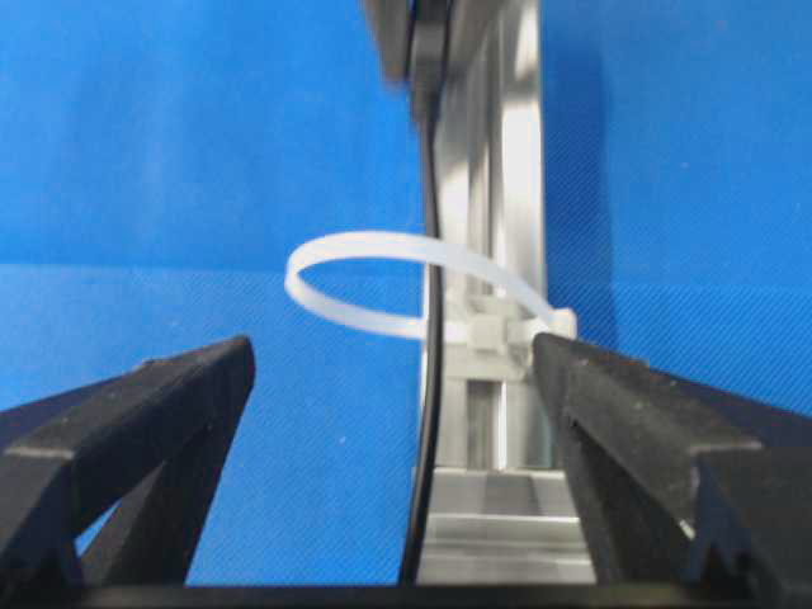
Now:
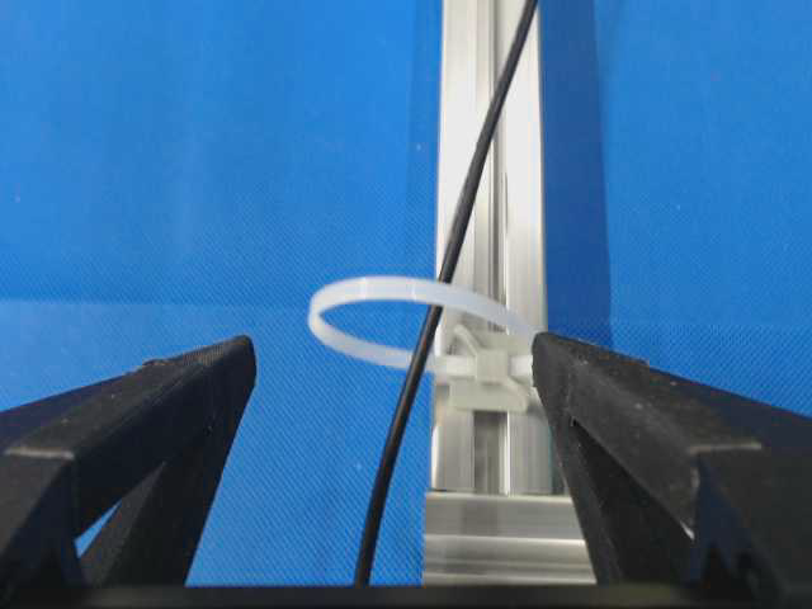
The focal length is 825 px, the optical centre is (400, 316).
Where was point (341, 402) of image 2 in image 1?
[324, 370]
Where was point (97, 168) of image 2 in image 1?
[60, 117]
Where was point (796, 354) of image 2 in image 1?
[808, 320]
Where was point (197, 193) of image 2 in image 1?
[168, 145]
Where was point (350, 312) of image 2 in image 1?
[333, 272]
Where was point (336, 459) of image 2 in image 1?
[318, 431]
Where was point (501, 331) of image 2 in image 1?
[496, 293]
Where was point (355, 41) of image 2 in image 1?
out of view
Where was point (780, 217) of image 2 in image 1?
[793, 174]
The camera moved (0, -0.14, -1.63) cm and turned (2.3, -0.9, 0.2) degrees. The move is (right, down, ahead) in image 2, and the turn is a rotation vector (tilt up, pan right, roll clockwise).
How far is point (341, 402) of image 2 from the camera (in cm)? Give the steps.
Match in image 1: (324, 370)
Lens distortion: small
Without the rotation = (324, 370) rotated by (-2.3, 0.9, -0.2) degrees = (337, 404)
Shift in x = 337 - 341 = -4 px, too small to triangulate
Estimated depth: about 23.8 cm
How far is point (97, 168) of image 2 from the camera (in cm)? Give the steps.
Match in image 1: (60, 117)
Lens distortion: small
Without the rotation = (60, 117) rotated by (-2.3, 0.9, -0.2) degrees = (77, 154)
Shift in x = 77 - 97 = -20 px
Pixels from centre = 77 - 400 = -323 px
Depth = (focal length * move right - pixels from centre * move ahead) / shift = (825 * 0 - (-323) * (-1.63)) / (-20) = (0 - 526.49) / (-20) = -526.49 / (-20) = 26.3 cm
